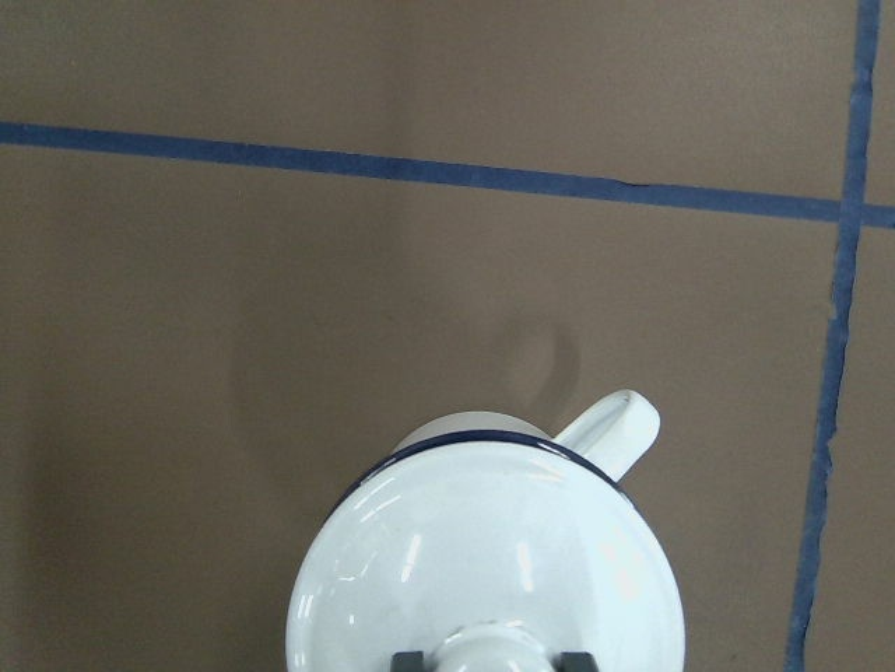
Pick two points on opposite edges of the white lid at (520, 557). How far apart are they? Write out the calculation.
Actual span ≈ 9.3 cm
Edges: (306, 557), (664, 557)
Apparent span = 664 − 306 = 358 px
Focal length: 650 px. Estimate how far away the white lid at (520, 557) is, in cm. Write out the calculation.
Depth = focal length × actual span ÷ apparent span = 650 × 9.3 ÷ 358 = 16.9 cm
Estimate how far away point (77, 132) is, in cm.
29.5
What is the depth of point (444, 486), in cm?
16.4
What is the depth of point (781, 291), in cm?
28.8
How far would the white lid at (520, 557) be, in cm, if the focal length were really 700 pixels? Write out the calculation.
Depth = focal length × actual span ÷ apparent span = 700 × 9.3 ÷ 358 = 18.2 cm
